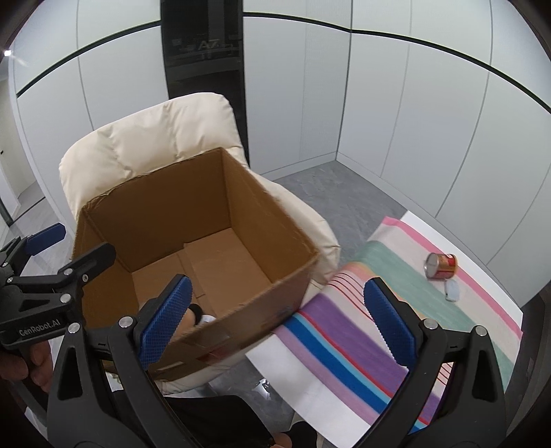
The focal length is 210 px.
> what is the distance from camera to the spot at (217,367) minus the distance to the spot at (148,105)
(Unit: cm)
-39.0 centimeters
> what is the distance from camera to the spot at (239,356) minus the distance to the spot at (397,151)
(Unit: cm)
-77.5 centimeters
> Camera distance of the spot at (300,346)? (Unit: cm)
28.6 centimeters
